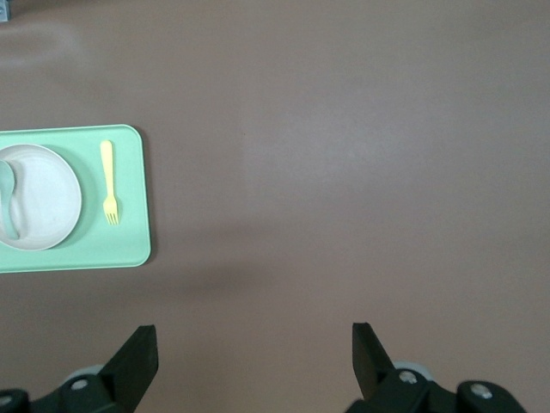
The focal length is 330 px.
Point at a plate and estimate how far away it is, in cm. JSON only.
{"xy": [46, 201], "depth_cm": 62.8}
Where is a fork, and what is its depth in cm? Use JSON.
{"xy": [109, 204], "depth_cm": 62.3}
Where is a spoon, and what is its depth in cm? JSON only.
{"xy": [6, 172], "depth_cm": 61.5}
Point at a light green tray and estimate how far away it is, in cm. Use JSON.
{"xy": [96, 244], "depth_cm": 63.4}
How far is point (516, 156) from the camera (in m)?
0.608
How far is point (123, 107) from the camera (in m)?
0.615
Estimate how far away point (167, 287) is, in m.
0.643
